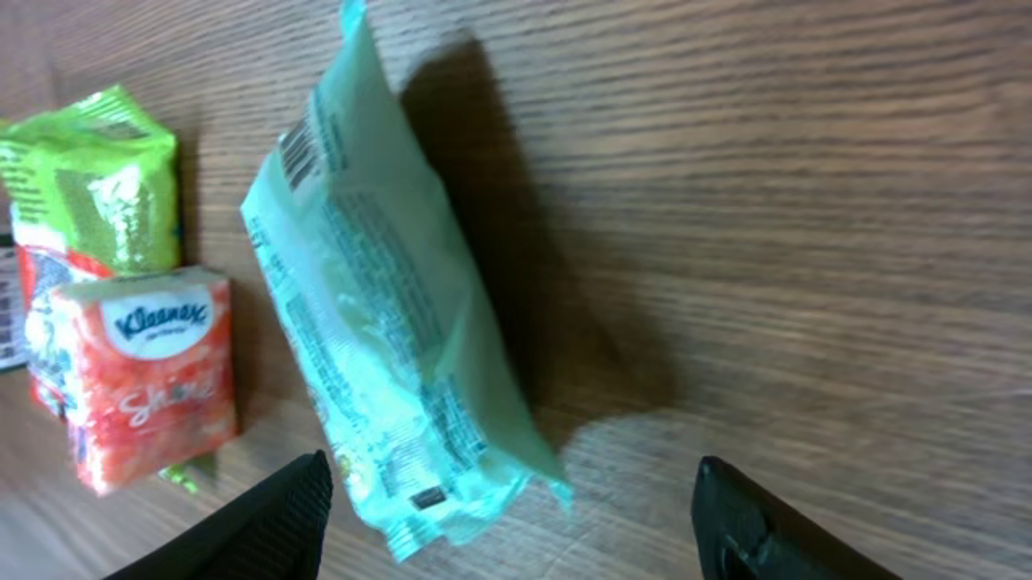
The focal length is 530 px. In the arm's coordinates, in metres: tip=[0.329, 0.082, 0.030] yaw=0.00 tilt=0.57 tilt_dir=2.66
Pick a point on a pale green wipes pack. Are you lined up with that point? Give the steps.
Pale green wipes pack: pixel (384, 313)
Going straight down, the gripper lands at: (597, 400)
Offset right in the image ~ -0.034 m
Offset up in the image ~ 0.026 m
Image right, in the arm's axes = (cos(yaw), sin(yaw)) = (cos(0.00), sin(0.00)) = (1.000, 0.000)
Image up, in the arm's axes = (-sin(yaw), cos(yaw)) = (0.000, 1.000)
Move = offset right * image right + offset up * image up = -0.034 * (1.000, 0.000) + 0.026 * (0.000, 1.000) = (-0.034, 0.026) m
Goal = tip + move = (0.329, 0.082) + (-0.034, 0.026) = (0.295, 0.108) m
Length of the move = sqrt((-0.034)**2 + 0.026**2) = 0.043 m
Lined up (within 0.02 m)? 0.043 >= 0.02, so no
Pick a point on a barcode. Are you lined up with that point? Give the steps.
Barcode: pixel (299, 152)
Going straight down, the gripper lands at: (597, 400)
Offset right in the image ~ -0.061 m
Offset up in the image ~ 0.061 m
Image right, in the arm's axes = (cos(yaw), sin(yaw)) = (cos(0.00), sin(0.00)) = (1.000, 0.000)
Image up, in the arm's axes = (-sin(yaw), cos(yaw)) = (0.000, 1.000)
Move = offset right * image right + offset up * image up = -0.061 * (1.000, 0.000) + 0.061 * (0.000, 1.000) = (-0.061, 0.061) m
Goal = tip + move = (0.329, 0.082) + (-0.061, 0.061) = (0.268, 0.143) m
Length of the move = sqrt((-0.061)**2 + 0.061**2) = 0.086 m
Lined up (within 0.02 m)? 0.086 >= 0.02, so no
